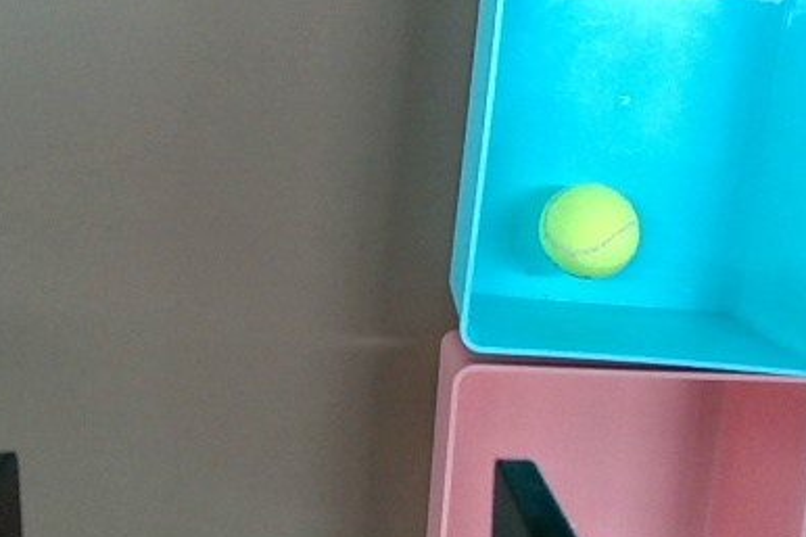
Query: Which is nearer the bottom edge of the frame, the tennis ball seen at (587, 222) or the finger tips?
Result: the finger tips
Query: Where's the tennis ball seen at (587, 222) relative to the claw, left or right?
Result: right
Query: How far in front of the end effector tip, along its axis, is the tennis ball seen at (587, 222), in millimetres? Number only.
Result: 377
